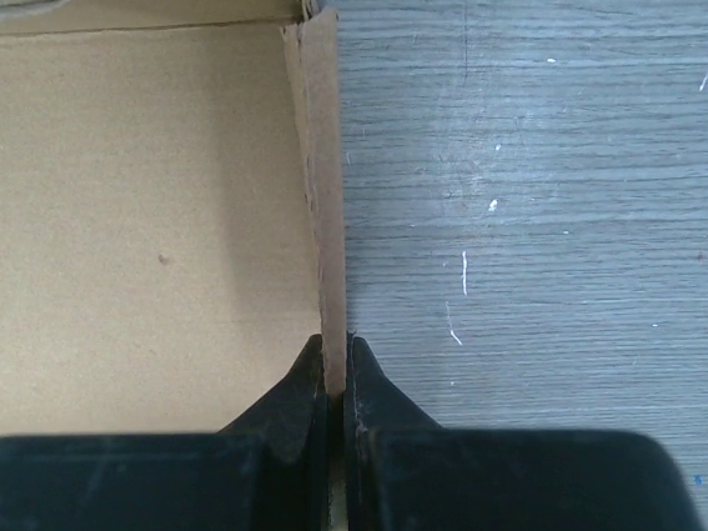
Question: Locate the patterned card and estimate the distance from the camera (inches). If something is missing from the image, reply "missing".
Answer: missing

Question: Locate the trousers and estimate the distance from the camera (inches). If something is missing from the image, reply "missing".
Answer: missing

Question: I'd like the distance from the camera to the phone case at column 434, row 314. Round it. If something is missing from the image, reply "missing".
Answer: missing

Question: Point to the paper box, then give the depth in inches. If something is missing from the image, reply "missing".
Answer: column 136, row 229, 6 in

